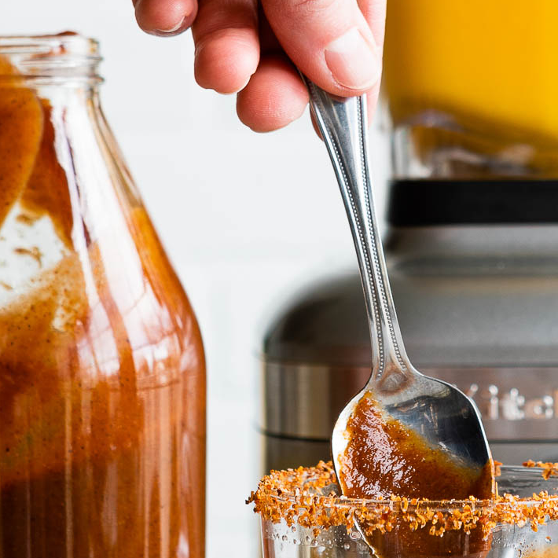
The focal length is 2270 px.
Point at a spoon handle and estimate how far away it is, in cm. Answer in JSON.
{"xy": [363, 225], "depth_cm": 58.2}
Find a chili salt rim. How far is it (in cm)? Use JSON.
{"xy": [438, 515], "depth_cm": 51.0}
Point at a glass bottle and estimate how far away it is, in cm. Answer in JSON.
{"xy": [31, 516], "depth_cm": 56.6}
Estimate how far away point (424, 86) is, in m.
0.661
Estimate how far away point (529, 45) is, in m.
0.652
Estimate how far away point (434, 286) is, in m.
0.635
